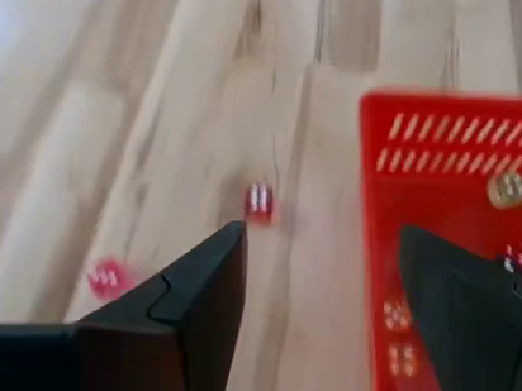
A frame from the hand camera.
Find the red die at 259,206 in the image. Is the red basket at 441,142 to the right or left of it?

Right

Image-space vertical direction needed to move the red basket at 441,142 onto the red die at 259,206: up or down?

Down

